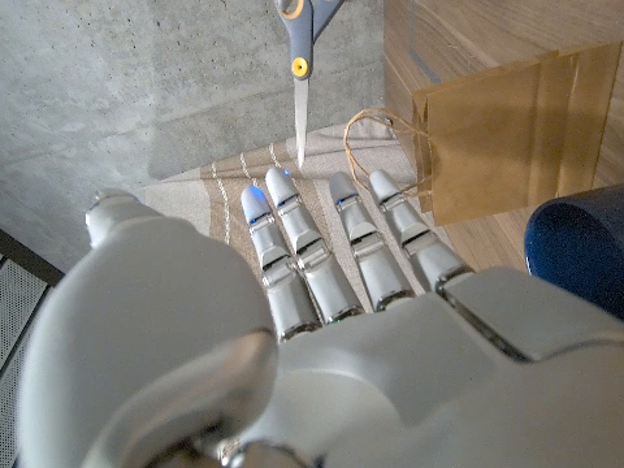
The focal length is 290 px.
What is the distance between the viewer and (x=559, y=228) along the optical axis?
0.21 metres

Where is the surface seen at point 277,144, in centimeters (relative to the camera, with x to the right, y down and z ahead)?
(-11.9, -28.1, 100.6)

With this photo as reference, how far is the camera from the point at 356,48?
868 mm

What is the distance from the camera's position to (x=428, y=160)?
0.933ft

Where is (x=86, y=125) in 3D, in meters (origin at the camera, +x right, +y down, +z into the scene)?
(-0.717, -0.316, 0.925)

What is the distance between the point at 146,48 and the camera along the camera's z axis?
0.81 meters

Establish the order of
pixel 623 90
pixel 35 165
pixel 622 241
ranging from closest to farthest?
pixel 622 241, pixel 623 90, pixel 35 165

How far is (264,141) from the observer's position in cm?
102.7

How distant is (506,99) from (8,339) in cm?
163.8

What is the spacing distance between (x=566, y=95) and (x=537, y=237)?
121 millimetres

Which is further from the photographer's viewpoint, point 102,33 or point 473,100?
point 102,33

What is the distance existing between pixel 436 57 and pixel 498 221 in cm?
30.8

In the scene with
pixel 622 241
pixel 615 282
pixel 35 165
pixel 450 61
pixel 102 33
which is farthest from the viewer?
pixel 35 165

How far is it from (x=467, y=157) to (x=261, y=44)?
2.511 ft

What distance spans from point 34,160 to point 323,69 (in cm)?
100.5

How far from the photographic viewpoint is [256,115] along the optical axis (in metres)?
0.96

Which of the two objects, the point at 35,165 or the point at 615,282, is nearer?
the point at 615,282

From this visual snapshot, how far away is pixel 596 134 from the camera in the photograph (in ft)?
0.84

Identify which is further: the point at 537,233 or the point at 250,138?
the point at 250,138

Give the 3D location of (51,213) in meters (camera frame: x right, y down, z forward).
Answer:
(-1.024, -0.072, 1.135)

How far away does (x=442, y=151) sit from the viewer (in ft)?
0.87

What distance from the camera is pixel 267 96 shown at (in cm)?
93.0

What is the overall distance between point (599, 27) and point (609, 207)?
18.0 centimetres
